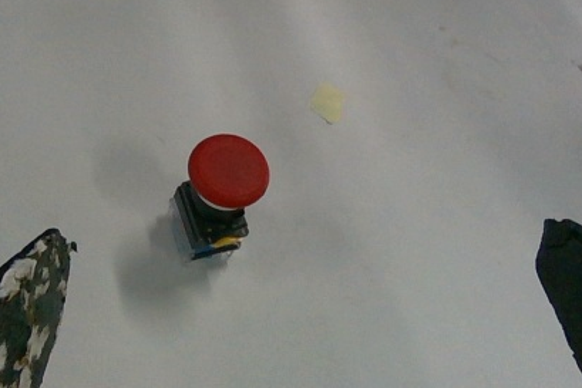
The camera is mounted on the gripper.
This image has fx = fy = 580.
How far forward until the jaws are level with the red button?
Looks like 14cm.
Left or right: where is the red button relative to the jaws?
Should be left.
